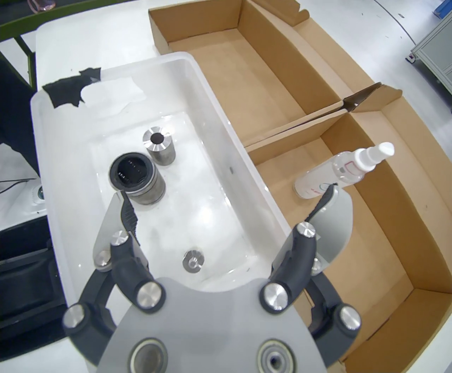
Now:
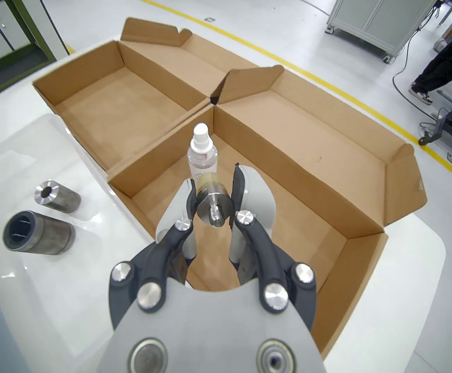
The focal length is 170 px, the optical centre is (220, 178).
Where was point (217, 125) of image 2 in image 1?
[332, 132]
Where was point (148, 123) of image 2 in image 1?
[255, 101]
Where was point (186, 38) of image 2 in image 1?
[303, 20]
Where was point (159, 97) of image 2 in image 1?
[270, 76]
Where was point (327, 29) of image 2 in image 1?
[408, 57]
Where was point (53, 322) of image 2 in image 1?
hidden
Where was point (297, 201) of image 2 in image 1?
[384, 238]
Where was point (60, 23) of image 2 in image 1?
out of view
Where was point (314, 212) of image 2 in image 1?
[396, 253]
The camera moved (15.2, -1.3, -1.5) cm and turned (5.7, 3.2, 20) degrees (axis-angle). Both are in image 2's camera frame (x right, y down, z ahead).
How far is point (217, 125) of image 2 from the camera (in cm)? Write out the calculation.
In image 1: (332, 132)
Lens distortion: too large to triangulate
Depth by eye ≈ 32.4 cm
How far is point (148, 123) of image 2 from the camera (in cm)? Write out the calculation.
In image 1: (255, 101)
Lens distortion: small
Corrected for the turn = (255, 101) rotated by (-5.7, -3.2, -20) degrees = (220, 115)
Parallax in x = 220 − 148 = 72 px
Pixels from centre = 220 − 220 = 0 px
Depth = (focal length × move right − pixels from centre × move ahead) ÷ parallax = (170 × 15.2 − 0 × (-1.5)) ÷ 72 = (2584 − 0) ÷ 72 = 2584 ÷ 72 = 35.9 cm
